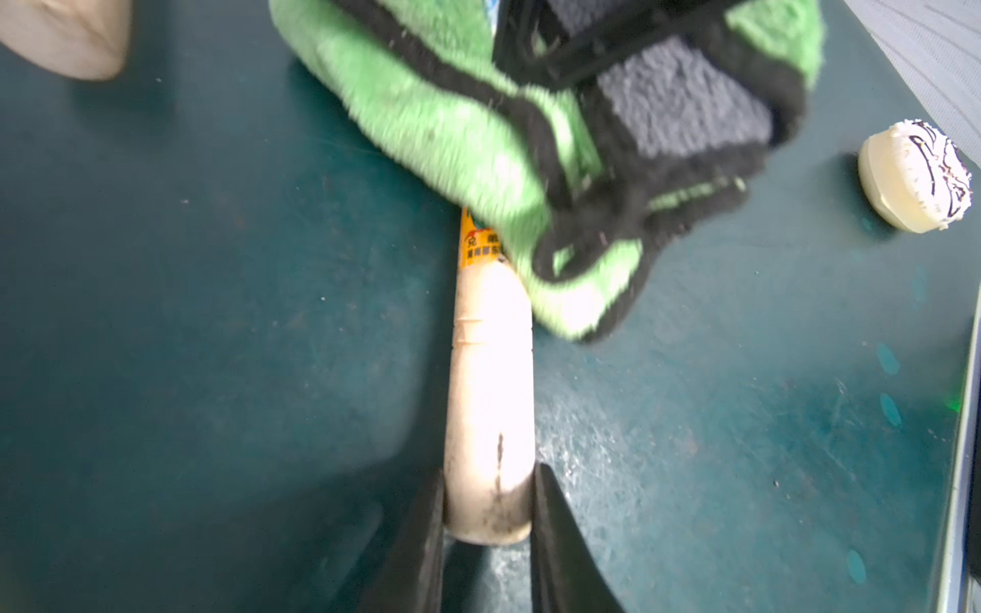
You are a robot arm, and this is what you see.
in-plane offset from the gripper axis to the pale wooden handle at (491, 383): right by 0.1 inches and up by 1.2 inches
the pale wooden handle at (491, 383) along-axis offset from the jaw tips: 0.2 inches
